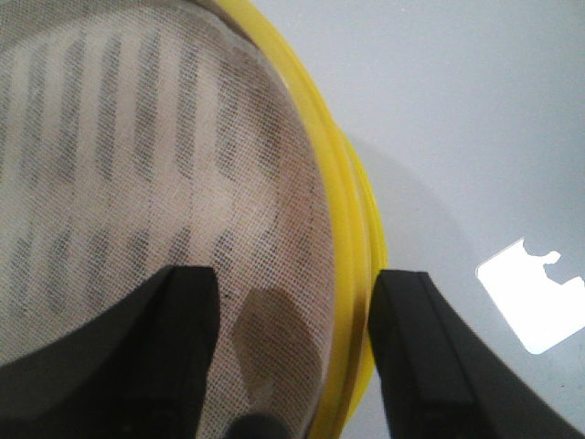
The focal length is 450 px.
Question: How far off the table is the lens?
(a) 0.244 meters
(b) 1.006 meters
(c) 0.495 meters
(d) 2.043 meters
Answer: a

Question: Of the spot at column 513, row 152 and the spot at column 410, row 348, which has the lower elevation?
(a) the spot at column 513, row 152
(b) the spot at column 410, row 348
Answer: a

